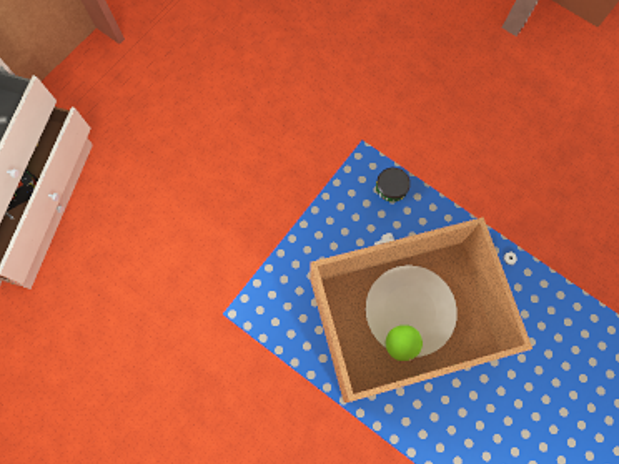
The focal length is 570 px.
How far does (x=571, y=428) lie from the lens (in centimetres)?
129.1

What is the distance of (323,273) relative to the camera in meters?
1.31

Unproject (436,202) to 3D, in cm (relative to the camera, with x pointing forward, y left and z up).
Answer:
(144.6, -32.7, 7.7)

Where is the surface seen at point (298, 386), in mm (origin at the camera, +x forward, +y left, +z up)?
(1961, 37, -535)

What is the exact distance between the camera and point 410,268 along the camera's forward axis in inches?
54.00

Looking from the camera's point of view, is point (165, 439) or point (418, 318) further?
point (165, 439)

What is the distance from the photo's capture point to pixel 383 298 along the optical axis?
136.4 cm

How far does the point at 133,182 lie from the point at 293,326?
3.665ft

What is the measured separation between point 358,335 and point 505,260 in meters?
0.41

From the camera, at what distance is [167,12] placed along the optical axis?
239.5cm

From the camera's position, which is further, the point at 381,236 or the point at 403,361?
the point at 381,236

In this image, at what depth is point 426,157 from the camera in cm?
221.4

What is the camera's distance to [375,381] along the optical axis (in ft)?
4.31

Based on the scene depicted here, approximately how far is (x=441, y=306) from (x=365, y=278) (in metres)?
0.20

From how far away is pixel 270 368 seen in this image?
1978mm

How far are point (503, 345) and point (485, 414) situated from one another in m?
0.17

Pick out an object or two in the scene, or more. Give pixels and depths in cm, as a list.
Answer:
- can [393,185]: 142.1 cm
- plate [411,305]: 136.2 cm
